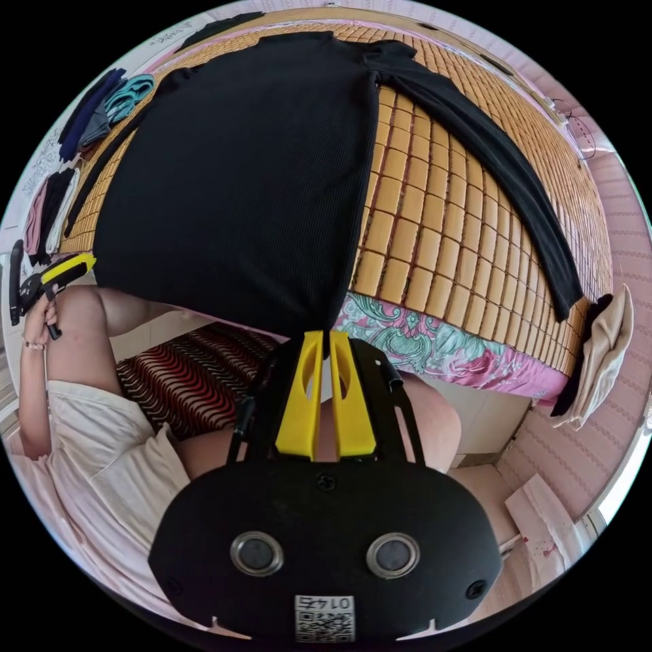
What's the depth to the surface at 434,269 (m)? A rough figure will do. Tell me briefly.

The z-distance from the camera to the surface at 434,269 is 0.19 m.

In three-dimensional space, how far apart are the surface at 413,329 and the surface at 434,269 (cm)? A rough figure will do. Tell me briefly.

The straight-line distance between the surface at 413,329 and the surface at 434,269 is 7 cm.

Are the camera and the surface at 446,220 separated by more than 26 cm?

no

